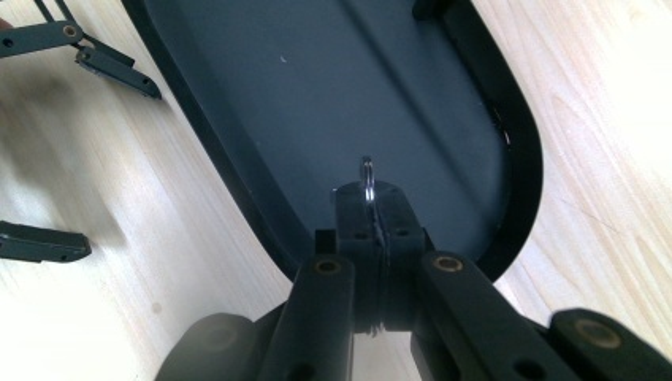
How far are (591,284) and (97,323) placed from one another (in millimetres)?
301

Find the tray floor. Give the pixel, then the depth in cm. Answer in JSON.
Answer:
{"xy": [333, 96], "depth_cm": 20.2}

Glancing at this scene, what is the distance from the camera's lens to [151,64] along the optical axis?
20.4cm

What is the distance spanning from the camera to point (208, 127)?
0.203 metres

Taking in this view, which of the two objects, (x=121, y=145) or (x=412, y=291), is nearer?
(x=412, y=291)

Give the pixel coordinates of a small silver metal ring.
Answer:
(366,175)

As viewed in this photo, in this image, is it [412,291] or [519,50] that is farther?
[519,50]

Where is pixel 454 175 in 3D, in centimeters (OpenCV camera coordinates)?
(7.1, -0.9, 20.5)

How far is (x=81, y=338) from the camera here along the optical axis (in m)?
0.203

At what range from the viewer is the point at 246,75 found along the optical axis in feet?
0.660

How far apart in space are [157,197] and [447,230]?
174 millimetres

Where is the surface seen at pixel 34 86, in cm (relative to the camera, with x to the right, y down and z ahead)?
(-17.9, -6.1, 20.3)

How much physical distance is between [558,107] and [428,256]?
0.612 ft

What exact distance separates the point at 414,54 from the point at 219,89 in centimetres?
11.6

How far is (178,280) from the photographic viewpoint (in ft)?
0.671

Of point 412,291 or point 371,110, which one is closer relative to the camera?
point 412,291

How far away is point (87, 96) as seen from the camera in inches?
8.00

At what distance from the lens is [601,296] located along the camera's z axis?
0.692ft

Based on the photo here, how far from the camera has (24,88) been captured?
0.203m
